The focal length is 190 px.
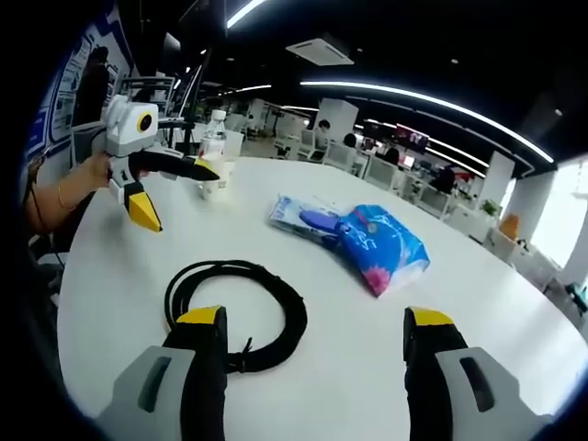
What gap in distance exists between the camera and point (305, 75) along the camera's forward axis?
13.830ft

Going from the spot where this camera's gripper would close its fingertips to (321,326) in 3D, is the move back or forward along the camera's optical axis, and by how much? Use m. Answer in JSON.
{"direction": "forward", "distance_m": 0.055}

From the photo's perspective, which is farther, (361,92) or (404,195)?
(361,92)

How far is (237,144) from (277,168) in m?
1.612

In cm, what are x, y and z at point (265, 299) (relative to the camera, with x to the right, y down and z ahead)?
(-5.2, 8.2, 19.7)

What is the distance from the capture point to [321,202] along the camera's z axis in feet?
1.738

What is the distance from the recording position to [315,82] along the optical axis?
4.279 m

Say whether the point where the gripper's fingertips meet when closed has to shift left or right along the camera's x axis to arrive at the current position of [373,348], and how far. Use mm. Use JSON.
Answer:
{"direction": "right", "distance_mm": 52}

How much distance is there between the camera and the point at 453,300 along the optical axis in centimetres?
27.0

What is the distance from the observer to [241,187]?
469mm

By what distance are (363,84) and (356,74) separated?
0.909 ft

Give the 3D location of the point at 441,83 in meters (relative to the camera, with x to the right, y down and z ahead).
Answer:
(2.364, -2.587, 2.288)

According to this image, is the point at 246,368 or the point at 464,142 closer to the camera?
the point at 246,368

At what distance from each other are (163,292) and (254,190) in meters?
0.363

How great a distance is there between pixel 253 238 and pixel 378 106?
19.647ft

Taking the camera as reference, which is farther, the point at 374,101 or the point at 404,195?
the point at 374,101

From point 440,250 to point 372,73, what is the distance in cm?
435.1

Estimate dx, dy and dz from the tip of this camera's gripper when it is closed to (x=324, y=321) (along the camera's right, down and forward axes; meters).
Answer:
(0.001, 0.049, 0.063)

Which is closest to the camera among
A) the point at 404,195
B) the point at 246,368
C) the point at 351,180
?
the point at 246,368

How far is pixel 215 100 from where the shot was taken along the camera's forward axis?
170.14 inches

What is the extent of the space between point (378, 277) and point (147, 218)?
0.913 feet

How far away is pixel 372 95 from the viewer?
14.378ft

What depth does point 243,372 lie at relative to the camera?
0.109 m

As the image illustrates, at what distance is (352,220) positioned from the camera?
0.306 m

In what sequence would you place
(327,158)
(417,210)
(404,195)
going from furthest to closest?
1. (327,158)
2. (404,195)
3. (417,210)

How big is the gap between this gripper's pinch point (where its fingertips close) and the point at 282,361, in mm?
68

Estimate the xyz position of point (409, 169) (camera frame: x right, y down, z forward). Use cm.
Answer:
(174.1, -97.8, 314.0)
